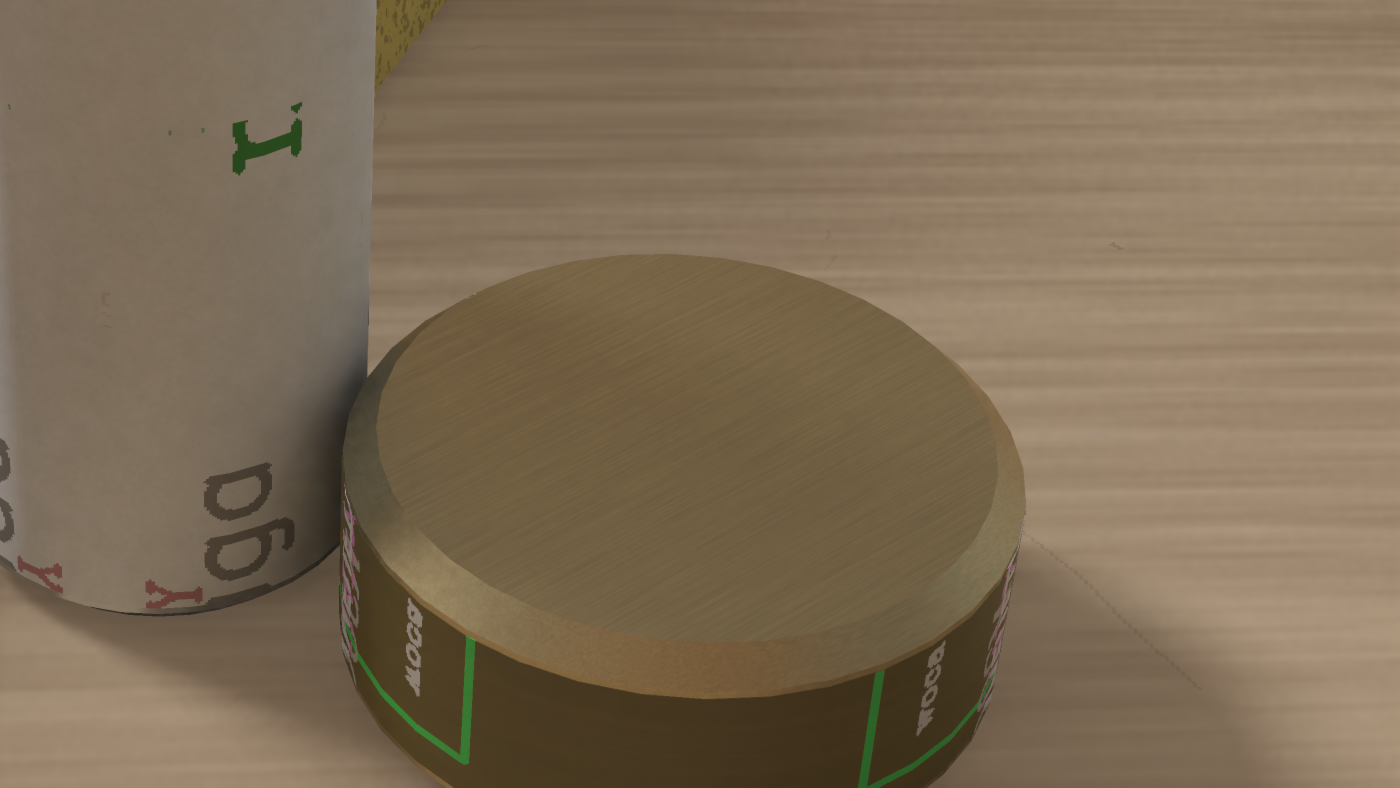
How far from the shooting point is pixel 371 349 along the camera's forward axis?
477 mm

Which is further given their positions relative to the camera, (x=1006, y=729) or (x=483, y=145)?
(x=483, y=145)

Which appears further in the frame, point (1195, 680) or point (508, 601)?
point (1195, 680)

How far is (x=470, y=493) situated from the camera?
15.66 inches

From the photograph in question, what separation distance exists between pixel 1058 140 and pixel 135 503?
0.186 meters

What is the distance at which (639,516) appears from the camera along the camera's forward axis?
1.302 ft

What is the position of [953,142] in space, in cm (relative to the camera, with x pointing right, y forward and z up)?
(4.1, 53.2, 4.0)

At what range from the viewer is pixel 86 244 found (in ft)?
1.272

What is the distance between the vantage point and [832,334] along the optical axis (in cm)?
42.9

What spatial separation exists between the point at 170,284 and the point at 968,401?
0.333 feet

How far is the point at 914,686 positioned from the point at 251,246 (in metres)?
0.094

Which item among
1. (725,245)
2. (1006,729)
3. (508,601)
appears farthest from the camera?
(725,245)

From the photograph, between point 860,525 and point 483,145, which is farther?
point 483,145

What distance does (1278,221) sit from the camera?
1.712 feet

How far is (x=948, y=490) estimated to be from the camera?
406mm

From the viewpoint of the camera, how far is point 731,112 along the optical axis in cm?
53.4

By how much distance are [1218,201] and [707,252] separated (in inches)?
3.32

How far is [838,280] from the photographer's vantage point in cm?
50.0

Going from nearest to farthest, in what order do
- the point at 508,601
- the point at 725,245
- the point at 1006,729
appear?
the point at 508,601, the point at 1006,729, the point at 725,245

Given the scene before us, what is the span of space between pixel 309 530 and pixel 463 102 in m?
0.122

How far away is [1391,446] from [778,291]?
10.1 cm

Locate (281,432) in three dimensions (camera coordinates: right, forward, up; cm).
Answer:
(-5.2, 41.3, -0.5)

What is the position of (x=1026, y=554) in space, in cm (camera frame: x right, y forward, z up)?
(4.4, 45.2, -2.2)
